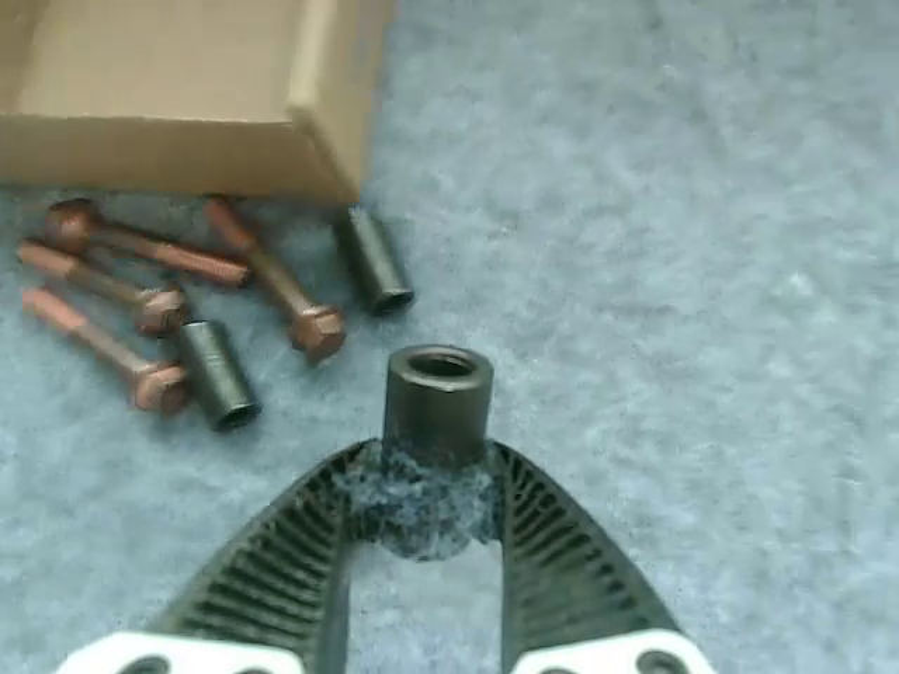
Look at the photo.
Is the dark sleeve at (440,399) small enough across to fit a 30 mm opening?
yes

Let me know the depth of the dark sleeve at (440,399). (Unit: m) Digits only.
0.102

